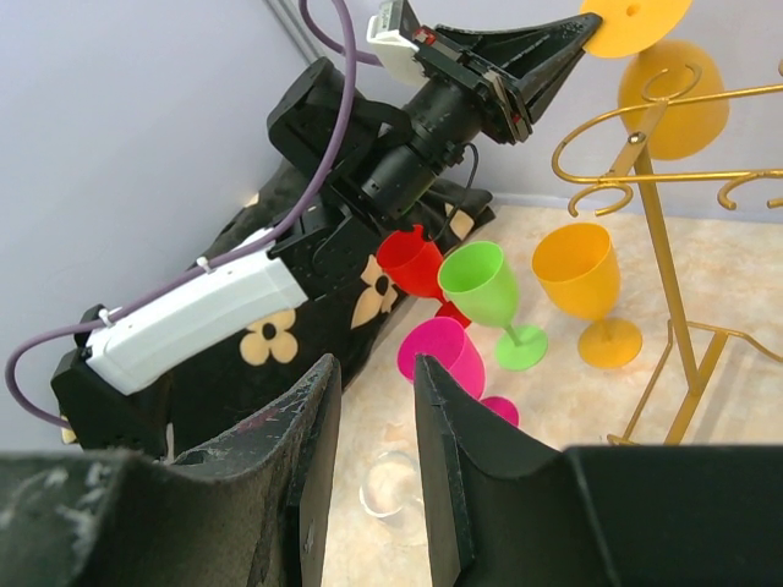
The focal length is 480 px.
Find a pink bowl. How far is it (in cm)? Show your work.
Pixel: (442, 339)
Edge pixels: (403, 342), (482, 363)
Size in the image = sqrt((482 - 403)^2 + (363 - 342)^2) = 82 px
True size ≈ 9.0 cm
Distance = focal length * true size / size in the image = 480 * 9.0 / 82 = 52.7 cm
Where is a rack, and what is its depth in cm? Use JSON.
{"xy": [634, 153], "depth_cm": 28.3}
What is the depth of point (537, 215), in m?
0.819
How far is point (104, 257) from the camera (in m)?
0.761
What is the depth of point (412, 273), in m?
0.655
